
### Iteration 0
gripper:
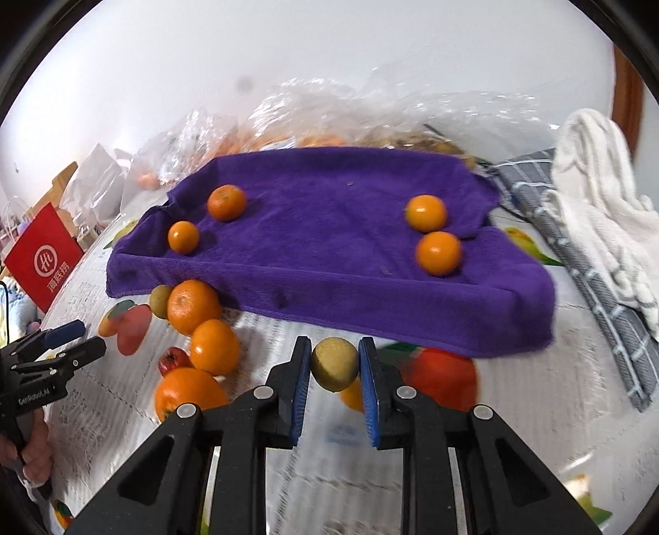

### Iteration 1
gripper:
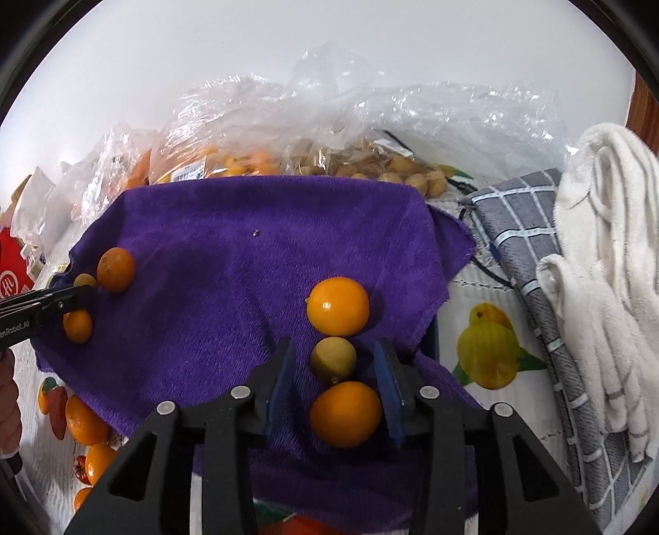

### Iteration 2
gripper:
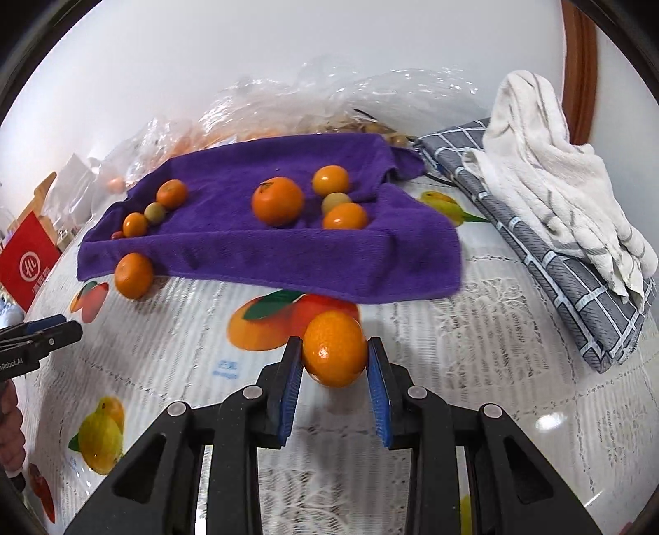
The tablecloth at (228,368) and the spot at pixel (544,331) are 0.206 m apart.
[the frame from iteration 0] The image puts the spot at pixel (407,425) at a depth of 0.066 m.
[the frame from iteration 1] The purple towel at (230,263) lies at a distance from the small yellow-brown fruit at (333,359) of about 0.112 m.
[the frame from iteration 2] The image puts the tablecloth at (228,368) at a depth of 0.133 m.
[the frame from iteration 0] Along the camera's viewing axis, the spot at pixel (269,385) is 0.082 m out.
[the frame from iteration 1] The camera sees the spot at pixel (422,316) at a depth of 0.121 m.
